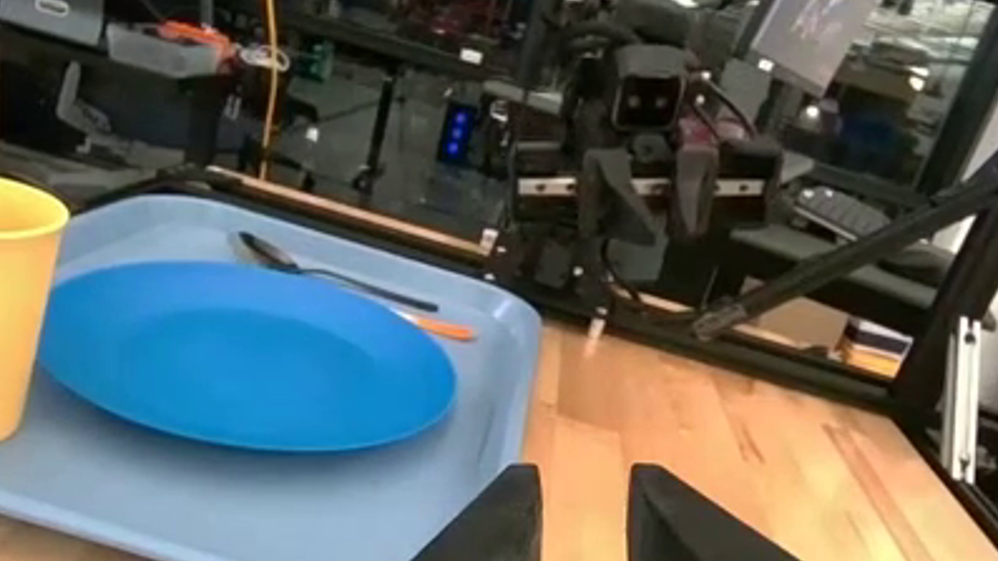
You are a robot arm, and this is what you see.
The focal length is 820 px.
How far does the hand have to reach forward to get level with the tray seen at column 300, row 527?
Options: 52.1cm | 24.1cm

24.1cm

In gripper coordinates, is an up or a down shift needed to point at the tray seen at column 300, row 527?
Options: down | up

down

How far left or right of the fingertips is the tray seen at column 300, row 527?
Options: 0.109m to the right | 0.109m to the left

0.109m to the left

